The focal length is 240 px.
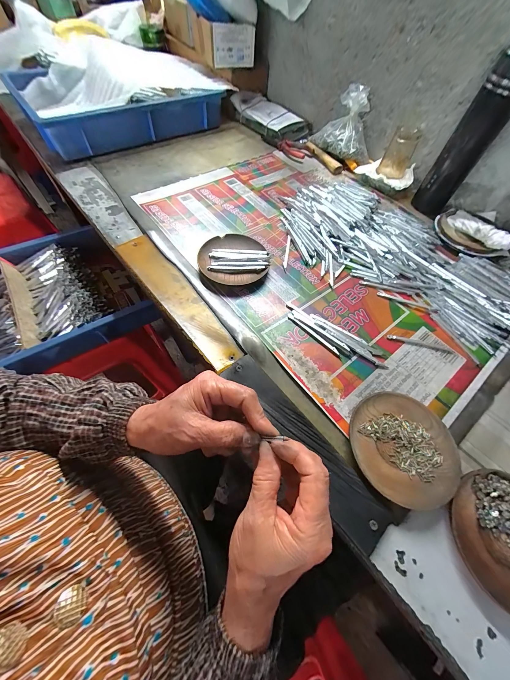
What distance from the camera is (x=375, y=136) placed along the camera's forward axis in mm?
560

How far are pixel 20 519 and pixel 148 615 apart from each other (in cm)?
13.5

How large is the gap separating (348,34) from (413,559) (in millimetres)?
881

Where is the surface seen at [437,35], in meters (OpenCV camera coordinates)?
(0.312, -0.520, 0.416)

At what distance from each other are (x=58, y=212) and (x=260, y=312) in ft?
5.629

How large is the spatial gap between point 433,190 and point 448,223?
0.249ft

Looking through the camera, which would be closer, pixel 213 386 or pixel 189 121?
pixel 213 386

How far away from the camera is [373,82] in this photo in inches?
19.93

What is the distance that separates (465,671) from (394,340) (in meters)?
0.313

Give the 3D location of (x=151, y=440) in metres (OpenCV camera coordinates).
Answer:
(-0.087, 0.084, 0.204)

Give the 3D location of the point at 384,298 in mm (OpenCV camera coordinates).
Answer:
(209, -67, 392)

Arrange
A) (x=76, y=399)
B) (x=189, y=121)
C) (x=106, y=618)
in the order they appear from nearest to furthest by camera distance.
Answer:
1. (x=106, y=618)
2. (x=76, y=399)
3. (x=189, y=121)

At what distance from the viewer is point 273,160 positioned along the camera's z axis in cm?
58.3

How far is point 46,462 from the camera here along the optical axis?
23.1 cm

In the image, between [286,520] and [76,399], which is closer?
[286,520]

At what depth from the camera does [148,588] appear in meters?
0.220

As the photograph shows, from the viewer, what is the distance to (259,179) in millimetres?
540

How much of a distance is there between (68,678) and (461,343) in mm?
507

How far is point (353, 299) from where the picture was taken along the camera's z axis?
389mm

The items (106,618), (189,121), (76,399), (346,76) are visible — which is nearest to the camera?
(106,618)

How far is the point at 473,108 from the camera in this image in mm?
396

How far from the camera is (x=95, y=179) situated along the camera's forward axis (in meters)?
0.501
